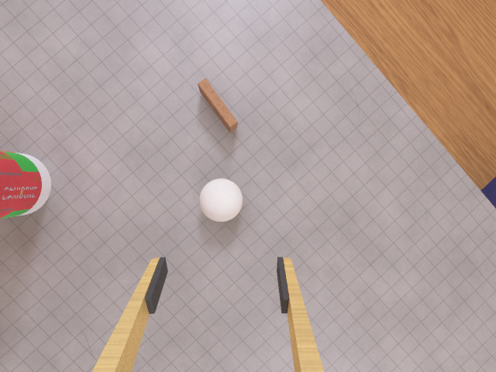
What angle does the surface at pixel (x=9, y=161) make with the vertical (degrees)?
0°

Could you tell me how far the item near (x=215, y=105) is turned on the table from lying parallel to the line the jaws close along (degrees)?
53°

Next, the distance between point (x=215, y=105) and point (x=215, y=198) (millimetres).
90 mm

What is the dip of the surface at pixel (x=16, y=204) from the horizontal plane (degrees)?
90°

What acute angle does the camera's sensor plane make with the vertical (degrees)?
86°

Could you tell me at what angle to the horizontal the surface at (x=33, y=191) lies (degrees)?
90°

